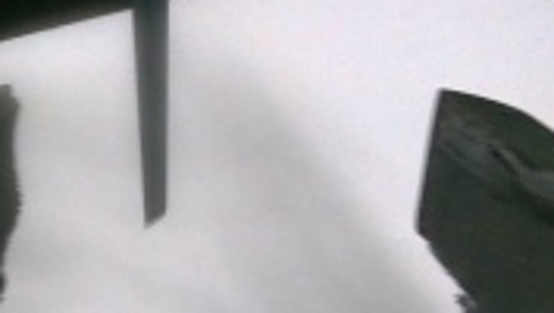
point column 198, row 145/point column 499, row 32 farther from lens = Point column 499, row 32.
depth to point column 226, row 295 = 33.2 centimetres.
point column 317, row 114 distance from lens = 44.5 centimetres.
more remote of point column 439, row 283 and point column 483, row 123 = Point column 439, row 283.
